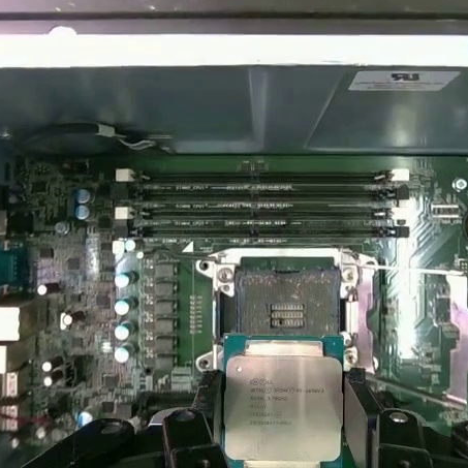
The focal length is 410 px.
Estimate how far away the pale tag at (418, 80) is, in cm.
12.5
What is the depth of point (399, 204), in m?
0.222
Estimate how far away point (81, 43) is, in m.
0.085
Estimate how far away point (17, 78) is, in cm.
12.2
